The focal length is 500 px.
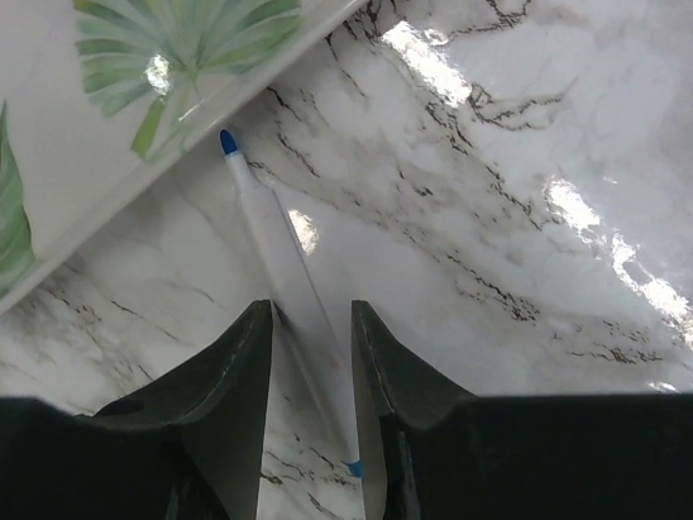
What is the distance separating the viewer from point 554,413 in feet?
0.11

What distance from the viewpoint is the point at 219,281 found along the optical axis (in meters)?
0.16

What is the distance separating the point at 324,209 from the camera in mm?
148

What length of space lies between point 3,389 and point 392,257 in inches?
6.02

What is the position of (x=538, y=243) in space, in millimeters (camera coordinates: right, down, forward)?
(54, -5, 141)

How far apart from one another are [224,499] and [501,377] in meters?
0.10

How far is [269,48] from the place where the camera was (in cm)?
13.3

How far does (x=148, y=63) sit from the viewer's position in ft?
0.46

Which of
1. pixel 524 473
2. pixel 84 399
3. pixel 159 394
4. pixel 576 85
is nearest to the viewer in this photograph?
pixel 524 473

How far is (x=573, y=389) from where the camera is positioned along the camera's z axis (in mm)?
149

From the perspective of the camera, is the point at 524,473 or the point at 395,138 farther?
the point at 395,138

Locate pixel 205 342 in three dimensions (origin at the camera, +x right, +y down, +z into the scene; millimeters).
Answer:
(-47, 27, 163)

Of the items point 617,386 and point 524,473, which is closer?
point 524,473

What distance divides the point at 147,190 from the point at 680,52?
0.15 m

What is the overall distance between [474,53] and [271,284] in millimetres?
88

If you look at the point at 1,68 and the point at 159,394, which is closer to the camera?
the point at 159,394

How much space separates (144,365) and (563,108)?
0.15m

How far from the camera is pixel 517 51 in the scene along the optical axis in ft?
0.43

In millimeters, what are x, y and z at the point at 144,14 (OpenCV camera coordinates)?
(-58, -70, 137)

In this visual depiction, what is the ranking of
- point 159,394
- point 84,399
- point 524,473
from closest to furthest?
1. point 524,473
2. point 159,394
3. point 84,399

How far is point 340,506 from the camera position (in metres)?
0.17

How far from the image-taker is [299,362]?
0.516 ft

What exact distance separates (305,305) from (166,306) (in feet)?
0.16
